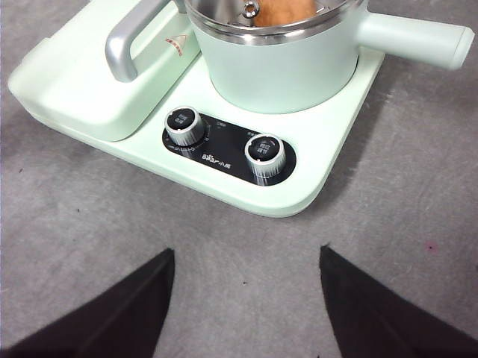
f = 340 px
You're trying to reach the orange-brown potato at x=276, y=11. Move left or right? right
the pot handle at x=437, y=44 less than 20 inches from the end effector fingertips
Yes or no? Yes
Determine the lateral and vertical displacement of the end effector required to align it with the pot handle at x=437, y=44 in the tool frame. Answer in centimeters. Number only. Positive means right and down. 14.3, -7.4
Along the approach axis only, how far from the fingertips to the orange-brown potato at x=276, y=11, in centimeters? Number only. 20.4
